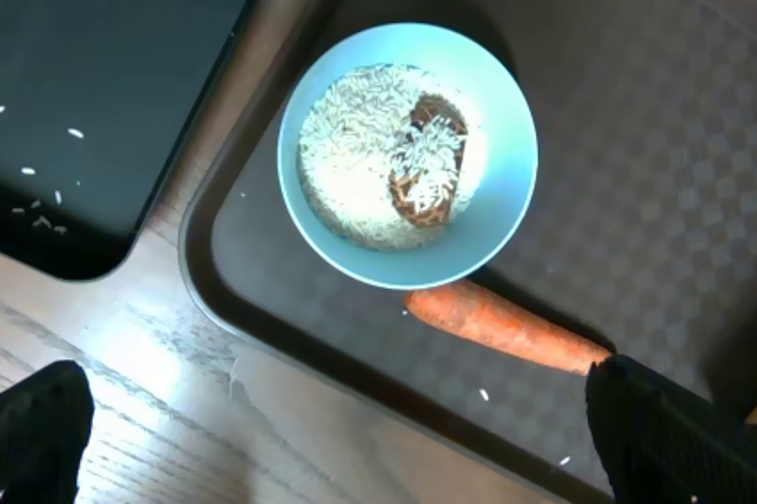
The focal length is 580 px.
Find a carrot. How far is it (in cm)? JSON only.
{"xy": [462, 308], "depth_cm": 28.6}
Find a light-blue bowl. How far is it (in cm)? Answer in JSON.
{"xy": [417, 43], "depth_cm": 28.0}
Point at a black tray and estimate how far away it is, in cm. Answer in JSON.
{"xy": [718, 211], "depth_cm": 33.3}
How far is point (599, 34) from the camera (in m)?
0.319
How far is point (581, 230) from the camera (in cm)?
32.3
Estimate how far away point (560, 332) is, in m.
0.308
